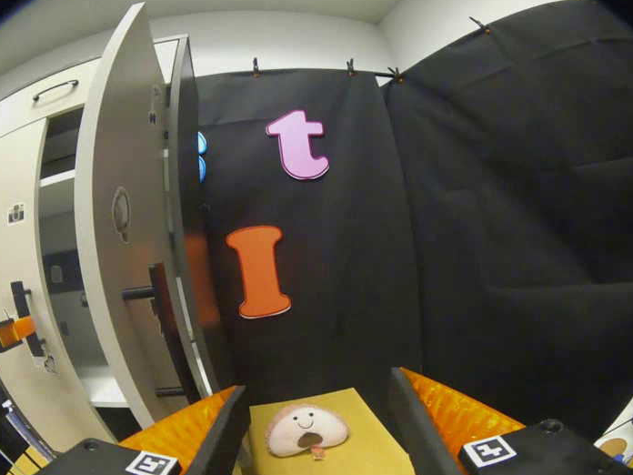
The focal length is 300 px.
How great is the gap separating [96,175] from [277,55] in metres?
1.242

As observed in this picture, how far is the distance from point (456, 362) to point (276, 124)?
47.64 inches

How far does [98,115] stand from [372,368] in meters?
1.150

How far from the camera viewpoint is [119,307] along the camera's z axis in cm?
17.7

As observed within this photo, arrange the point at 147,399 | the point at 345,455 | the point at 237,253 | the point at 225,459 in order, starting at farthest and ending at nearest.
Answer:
the point at 237,253 > the point at 345,455 > the point at 147,399 > the point at 225,459

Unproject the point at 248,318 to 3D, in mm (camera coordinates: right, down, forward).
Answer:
(-222, 299, 898)

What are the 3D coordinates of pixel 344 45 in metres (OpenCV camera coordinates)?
(0.148, -1.132, 1.189)

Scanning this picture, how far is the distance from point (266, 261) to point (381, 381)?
71.0 cm

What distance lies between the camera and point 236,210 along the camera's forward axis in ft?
2.980

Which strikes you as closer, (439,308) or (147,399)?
(147,399)

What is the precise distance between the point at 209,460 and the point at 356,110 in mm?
1202

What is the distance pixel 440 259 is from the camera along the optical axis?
40.02 inches

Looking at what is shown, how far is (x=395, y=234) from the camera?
1.050m

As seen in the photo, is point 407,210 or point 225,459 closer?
point 225,459

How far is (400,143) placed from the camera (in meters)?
1.124

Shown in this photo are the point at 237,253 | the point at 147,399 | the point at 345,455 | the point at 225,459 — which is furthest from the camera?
the point at 237,253

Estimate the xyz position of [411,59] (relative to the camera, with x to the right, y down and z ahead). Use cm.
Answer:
(47.5, -102.4, 115.1)

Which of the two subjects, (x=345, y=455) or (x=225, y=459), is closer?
(x=225, y=459)

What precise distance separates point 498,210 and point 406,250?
15.41 inches

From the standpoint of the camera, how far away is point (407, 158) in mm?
1094

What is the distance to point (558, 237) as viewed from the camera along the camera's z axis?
0.618 meters

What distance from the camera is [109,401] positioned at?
367mm

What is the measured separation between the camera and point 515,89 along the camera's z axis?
622 millimetres
